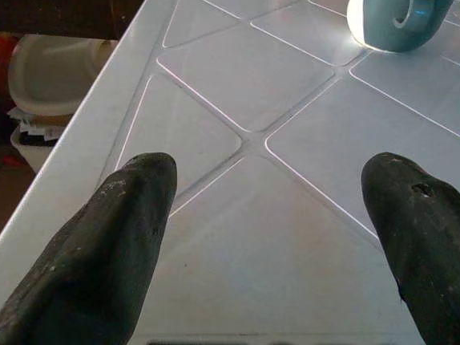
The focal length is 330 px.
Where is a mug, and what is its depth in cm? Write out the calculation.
Position in the image: (408, 1)
Edge pixels: (348, 6), (450, 6)
Span in the image = 450 - 348 = 102 px
Physical span ≈ 7.4 cm
Depth = focal length × physical span / span in the image = 330 × 7.4 / 102 = 23.9 cm
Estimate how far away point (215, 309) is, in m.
0.102
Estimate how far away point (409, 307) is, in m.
0.074
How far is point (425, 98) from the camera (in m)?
0.218
